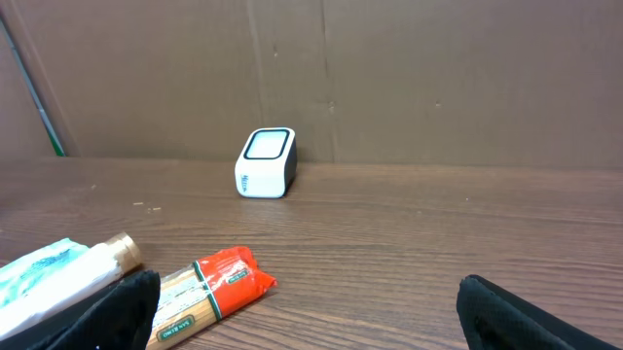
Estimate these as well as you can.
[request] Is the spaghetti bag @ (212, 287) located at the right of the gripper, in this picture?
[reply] no
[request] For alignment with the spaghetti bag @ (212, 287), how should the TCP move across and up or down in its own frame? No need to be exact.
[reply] left by 10 cm and down by 16 cm
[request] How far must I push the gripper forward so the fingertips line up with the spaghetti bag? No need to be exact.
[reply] 17 cm
